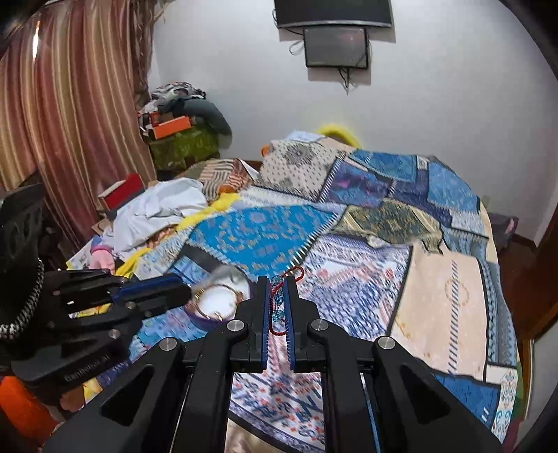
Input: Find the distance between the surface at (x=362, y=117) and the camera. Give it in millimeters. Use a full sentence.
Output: The scene depth at the surface at (x=362, y=117) is 1178mm.
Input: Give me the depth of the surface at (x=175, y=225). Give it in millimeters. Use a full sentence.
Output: The camera is separated from the surface at (x=175, y=225) by 719mm.
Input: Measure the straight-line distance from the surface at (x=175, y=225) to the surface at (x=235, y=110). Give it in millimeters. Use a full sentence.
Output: The vector from the surface at (x=175, y=225) to the surface at (x=235, y=110) has a length of 1252mm.
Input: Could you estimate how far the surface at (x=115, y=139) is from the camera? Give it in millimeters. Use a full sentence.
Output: The camera sees the surface at (x=115, y=139) at a depth of 1327mm.
